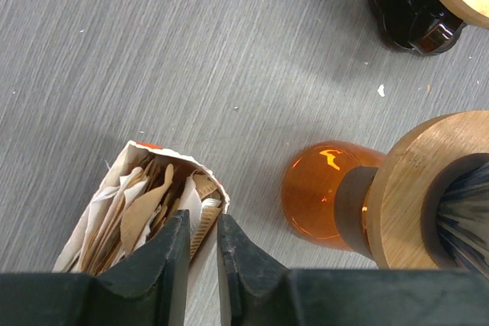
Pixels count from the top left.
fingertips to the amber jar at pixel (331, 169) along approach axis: 0.08 m
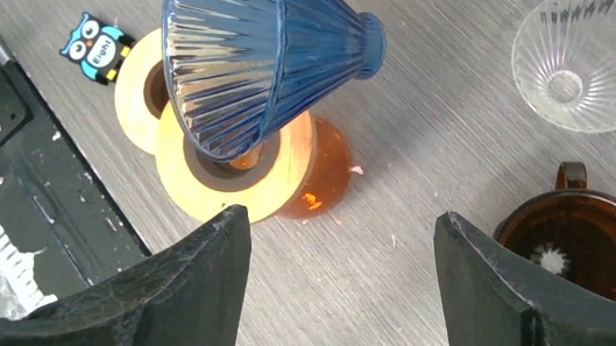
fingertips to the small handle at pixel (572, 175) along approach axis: 0.12 m
